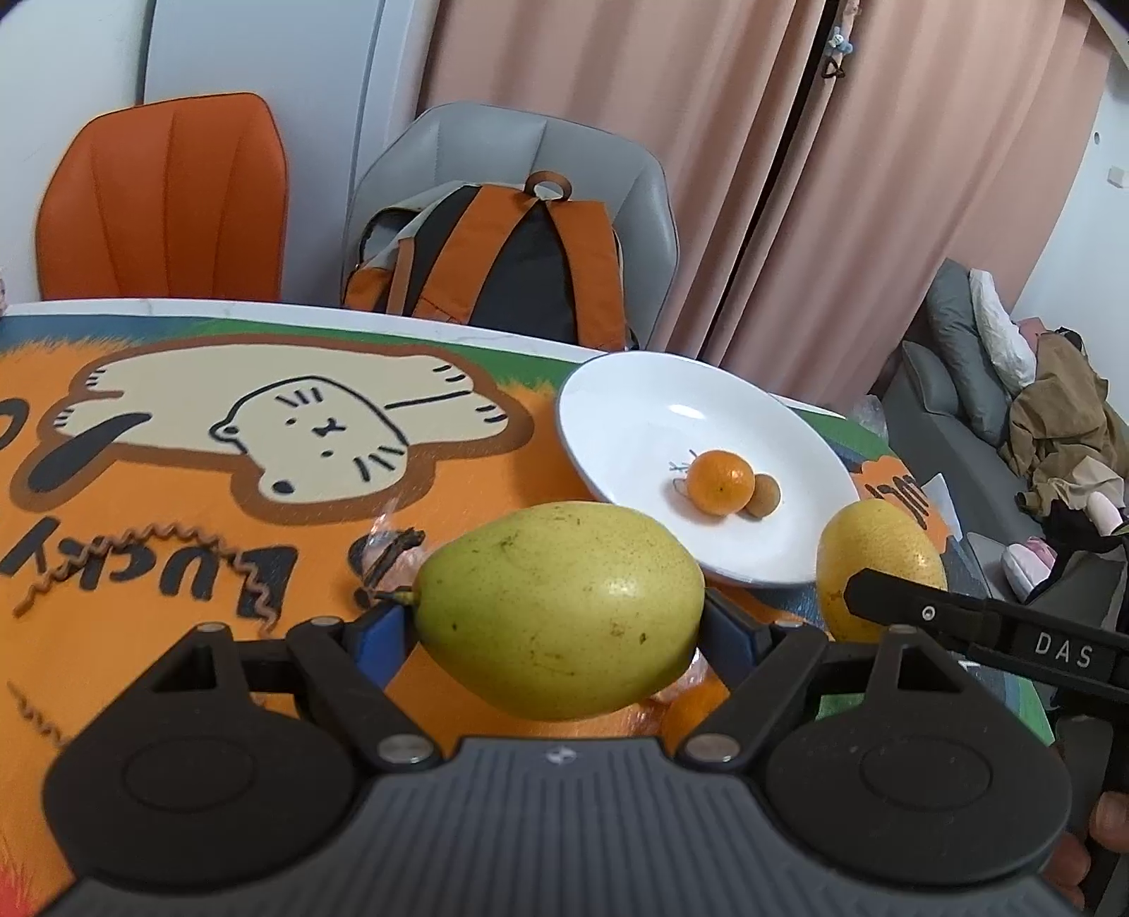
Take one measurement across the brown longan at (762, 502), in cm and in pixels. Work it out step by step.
Actual size ≈ 2.7 cm
Edge pixels: (756, 518), (772, 477)
Size in pixels = sqrt((772 - 756)^2 + (518 - 477)^2) = 44 px
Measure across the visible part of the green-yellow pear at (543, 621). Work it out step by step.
Actual size ≈ 7.0 cm
Edge pixels: (441, 668), (690, 555)
Size in pixels = sqrt((690 - 441)^2 + (668 - 555)^2) = 273 px
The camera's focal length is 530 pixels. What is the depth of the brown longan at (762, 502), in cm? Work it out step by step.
Distance from the camera = focal length * actual size / size in pixels = 530 * 2.7 / 44 = 32.5 cm
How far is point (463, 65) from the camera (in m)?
1.01
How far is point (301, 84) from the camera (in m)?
0.65
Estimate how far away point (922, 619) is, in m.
0.14
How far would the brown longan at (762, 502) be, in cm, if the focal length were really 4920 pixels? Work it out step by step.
Distance from the camera = focal length * actual size / size in pixels = 4920 * 2.7 / 44 = 301.9 cm
